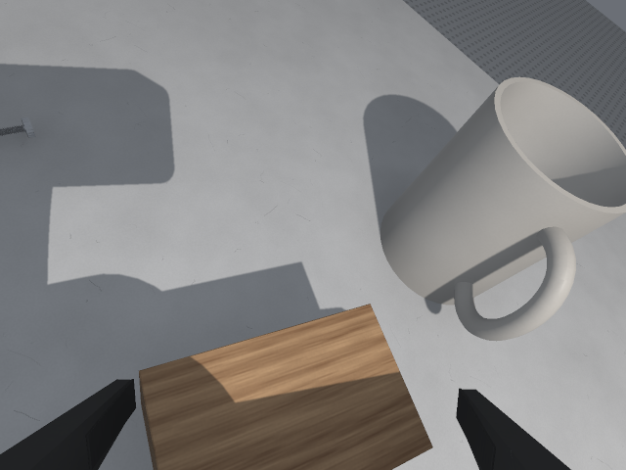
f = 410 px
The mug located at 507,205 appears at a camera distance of 0.170 m.
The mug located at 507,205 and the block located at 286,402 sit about 0.120 m from each other.
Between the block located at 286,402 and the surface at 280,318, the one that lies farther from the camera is the surface at 280,318.
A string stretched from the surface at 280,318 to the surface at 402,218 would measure 0.087 m.
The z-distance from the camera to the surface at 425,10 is 2.365 m.
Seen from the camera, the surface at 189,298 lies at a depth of 0.191 m.
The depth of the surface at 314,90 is 0.298 m.
